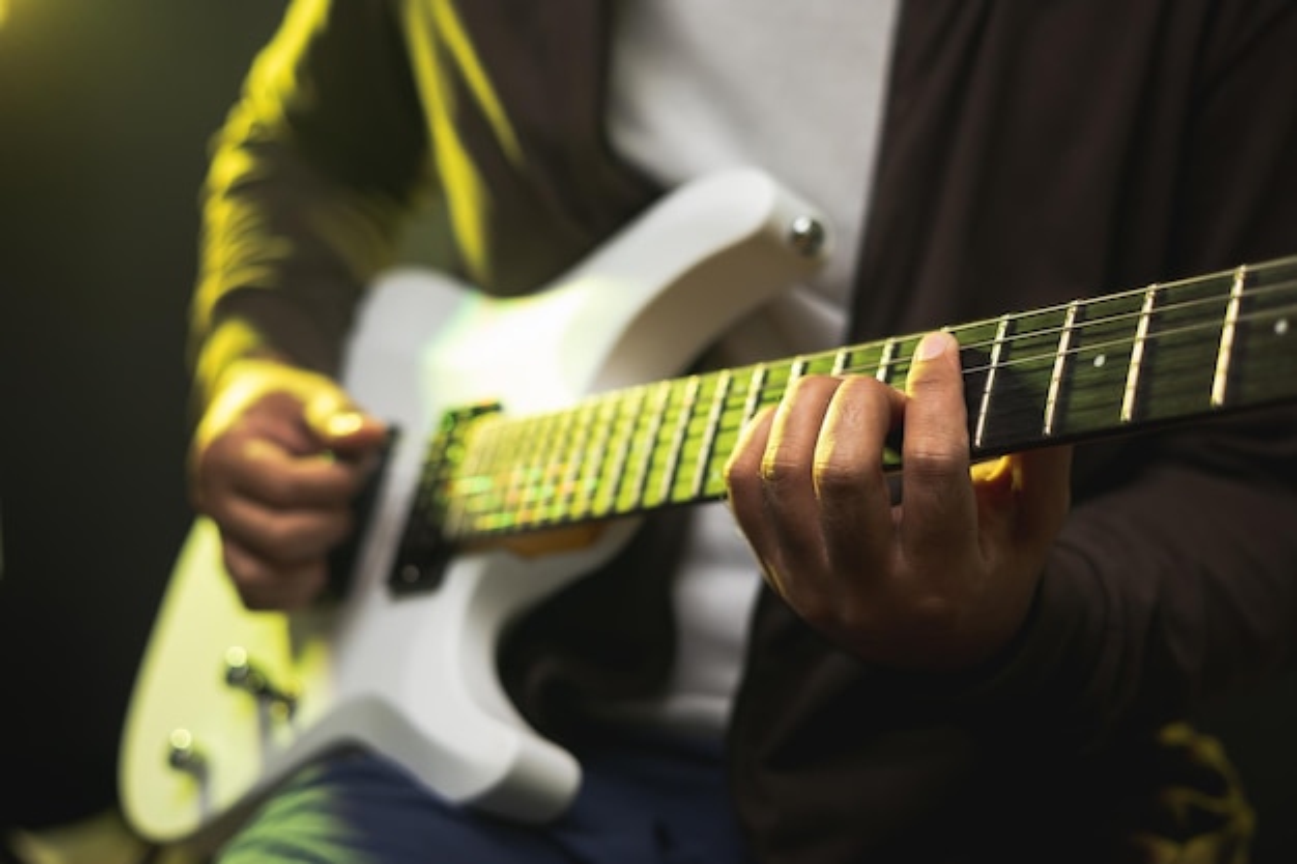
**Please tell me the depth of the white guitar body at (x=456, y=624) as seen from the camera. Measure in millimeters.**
Roughly 997 millimeters

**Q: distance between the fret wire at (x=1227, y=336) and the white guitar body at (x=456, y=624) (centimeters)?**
Roughly 40.8 centimeters

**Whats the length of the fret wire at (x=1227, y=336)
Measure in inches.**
Roughly 1.8 inches

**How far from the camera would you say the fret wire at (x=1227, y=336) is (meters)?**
Roughly 0.709 meters

